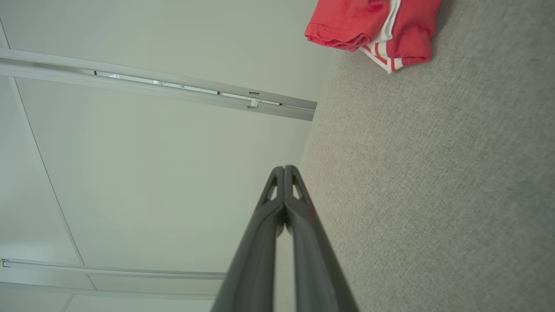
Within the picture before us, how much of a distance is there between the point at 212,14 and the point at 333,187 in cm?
62.2

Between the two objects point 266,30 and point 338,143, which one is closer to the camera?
point 338,143

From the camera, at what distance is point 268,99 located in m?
0.756

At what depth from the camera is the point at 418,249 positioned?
0.521 ft

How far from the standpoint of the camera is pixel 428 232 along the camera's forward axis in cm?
15.3

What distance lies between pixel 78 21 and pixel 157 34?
21.8 cm

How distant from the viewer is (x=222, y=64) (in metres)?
0.688

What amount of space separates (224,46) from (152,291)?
1.302 metres

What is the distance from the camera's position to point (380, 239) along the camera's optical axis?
19.6 centimetres

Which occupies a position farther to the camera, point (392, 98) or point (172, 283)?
point (172, 283)

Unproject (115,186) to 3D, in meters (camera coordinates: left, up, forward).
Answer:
(0.630, -0.127, 0.820)

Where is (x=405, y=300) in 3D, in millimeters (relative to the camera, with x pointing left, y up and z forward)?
(-102, -116, 165)

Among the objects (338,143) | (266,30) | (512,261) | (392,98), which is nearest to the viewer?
(512,261)

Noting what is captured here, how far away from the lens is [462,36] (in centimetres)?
14.3

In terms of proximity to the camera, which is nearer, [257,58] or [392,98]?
[392,98]

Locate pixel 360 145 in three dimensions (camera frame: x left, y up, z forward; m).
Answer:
(-0.096, 0.010, 0.244)

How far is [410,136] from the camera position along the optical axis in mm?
178

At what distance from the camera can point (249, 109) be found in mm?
756

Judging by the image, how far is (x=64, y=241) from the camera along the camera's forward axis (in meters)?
0.919

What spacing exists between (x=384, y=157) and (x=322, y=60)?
0.598 meters

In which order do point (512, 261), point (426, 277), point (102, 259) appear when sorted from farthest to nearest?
point (102, 259), point (426, 277), point (512, 261)

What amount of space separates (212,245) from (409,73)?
1096 millimetres

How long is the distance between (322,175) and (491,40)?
242 millimetres
